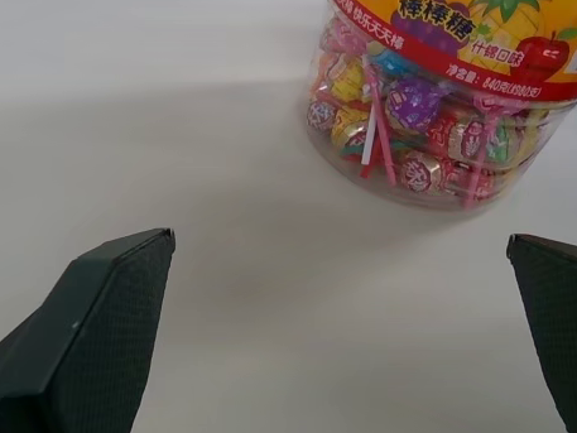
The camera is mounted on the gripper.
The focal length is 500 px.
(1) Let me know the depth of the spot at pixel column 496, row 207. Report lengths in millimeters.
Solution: Approximately 264 mm
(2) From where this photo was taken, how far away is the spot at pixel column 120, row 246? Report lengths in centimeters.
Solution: Approximately 8.4 cm
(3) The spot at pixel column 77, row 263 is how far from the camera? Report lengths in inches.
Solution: Approximately 3.0 in
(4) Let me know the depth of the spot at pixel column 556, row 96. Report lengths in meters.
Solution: Approximately 0.188 m
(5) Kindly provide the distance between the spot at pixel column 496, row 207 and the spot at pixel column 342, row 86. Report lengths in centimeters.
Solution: Approximately 10.7 cm
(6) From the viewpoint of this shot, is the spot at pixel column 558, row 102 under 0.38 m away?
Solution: Yes
